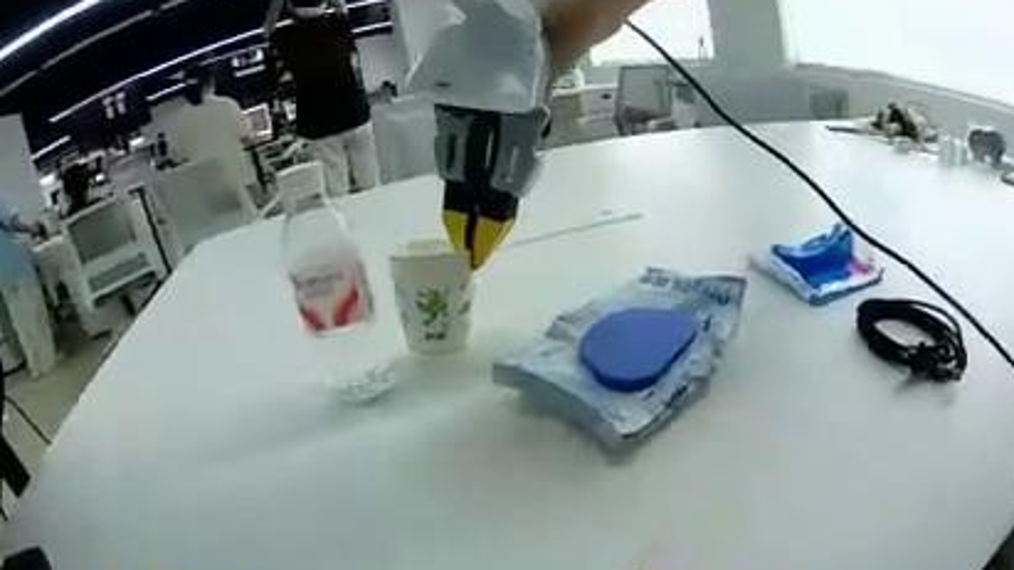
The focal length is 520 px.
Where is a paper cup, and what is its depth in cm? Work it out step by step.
Location: (430, 275)
Edge pixels: (431, 240), (431, 354)
Span in pixels = 354 - 240 = 114 px
Actual span: about 8.8 cm
Depth = focal length * actual span / span in pixels = 520 * 8.8 / 114 = 40.1 cm
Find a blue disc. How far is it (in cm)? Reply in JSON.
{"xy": [627, 349], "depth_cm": 35.6}
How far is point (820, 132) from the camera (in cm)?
109.0
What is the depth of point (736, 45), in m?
2.416
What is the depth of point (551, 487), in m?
0.279
